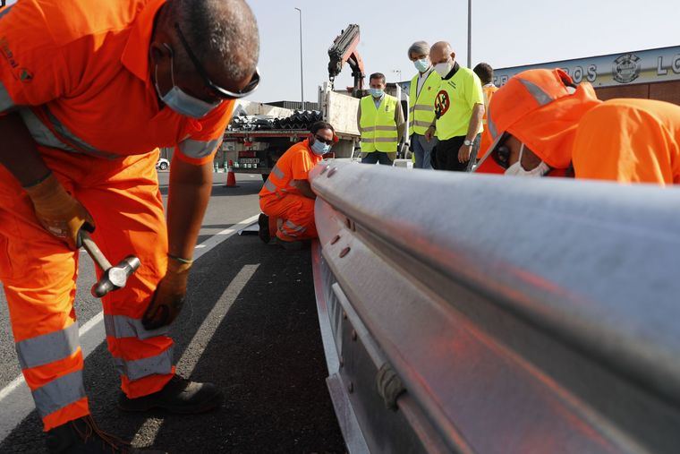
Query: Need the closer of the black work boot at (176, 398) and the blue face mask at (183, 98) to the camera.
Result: The blue face mask
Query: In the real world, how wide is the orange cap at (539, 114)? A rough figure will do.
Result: 0.2 m
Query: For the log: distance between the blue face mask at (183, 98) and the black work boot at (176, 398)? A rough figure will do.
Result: 0.7 m
